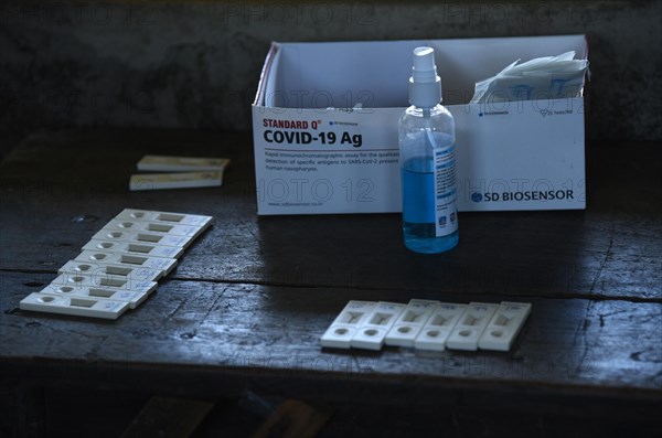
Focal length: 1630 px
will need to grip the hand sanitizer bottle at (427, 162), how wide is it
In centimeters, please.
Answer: 3.5 centimeters.
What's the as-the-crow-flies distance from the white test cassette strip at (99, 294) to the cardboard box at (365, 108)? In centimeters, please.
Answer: 23.9 centimeters.
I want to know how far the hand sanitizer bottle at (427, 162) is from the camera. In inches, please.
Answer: 42.4 inches.
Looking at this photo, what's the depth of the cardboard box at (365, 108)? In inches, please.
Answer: 45.5 inches.
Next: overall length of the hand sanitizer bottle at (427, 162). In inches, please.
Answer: 5.4 inches.
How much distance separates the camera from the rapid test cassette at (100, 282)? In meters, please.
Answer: 1.067 meters.
